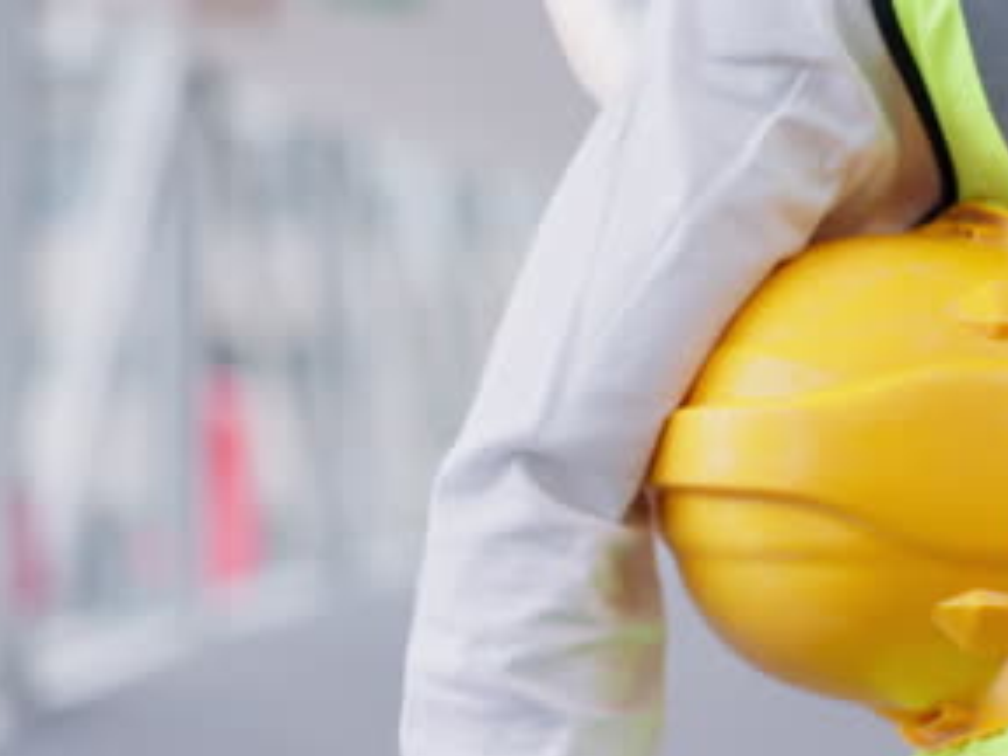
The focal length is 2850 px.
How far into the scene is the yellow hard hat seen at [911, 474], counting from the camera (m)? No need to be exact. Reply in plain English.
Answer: Depth: 1.2 metres.
